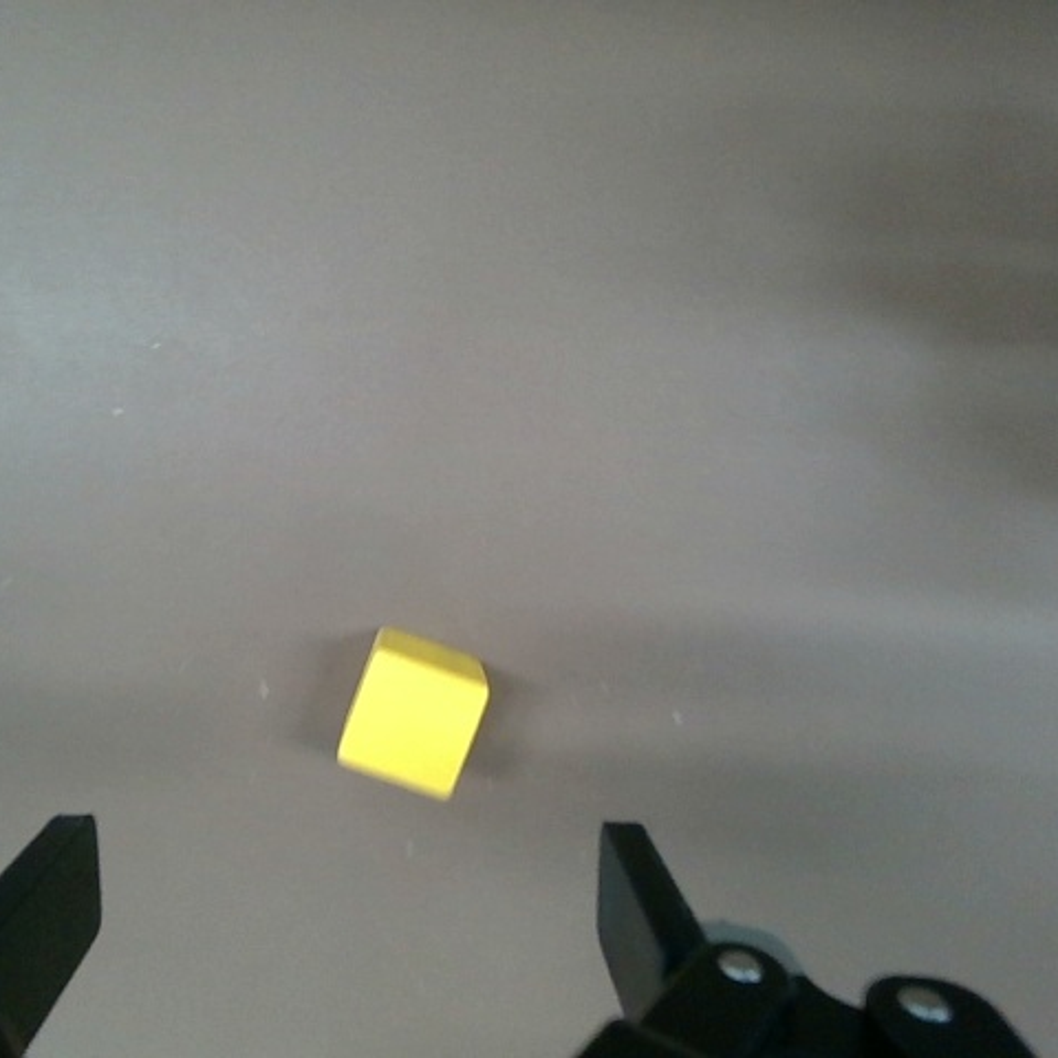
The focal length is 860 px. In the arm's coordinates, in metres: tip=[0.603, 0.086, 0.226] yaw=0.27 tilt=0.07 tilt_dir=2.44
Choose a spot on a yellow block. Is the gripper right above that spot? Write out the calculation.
Yellow block: at (413, 713)
Where the gripper would land: (401, 653)
Gap right in the picture ≈ 0.004 m
Gap up in the picture ≈ -0.023 m
Picture right, in the arm's axes = (cos(yaw), sin(yaw)) = (cos(0.27), sin(0.27)) = (0.964, 0.267)
Picture up, in the arm's axes = (-sin(yaw), cos(yaw)) = (-0.267, 0.964)
Move = gap right × picture right + gap up × picture up = 0.004 × (0.964, 0.267) + (-0.023) × (-0.267, 0.964) = (0.010, -0.021) m
New position = tip + move = (0.603, 0.086) + (0.010, -0.021) = (0.613, 0.065) m
Length of the move = √(0.010² + (-0.021)²) = 0.023 m
Lined up (within 0.02 m)? 0.023 ≥ 0.02, so no
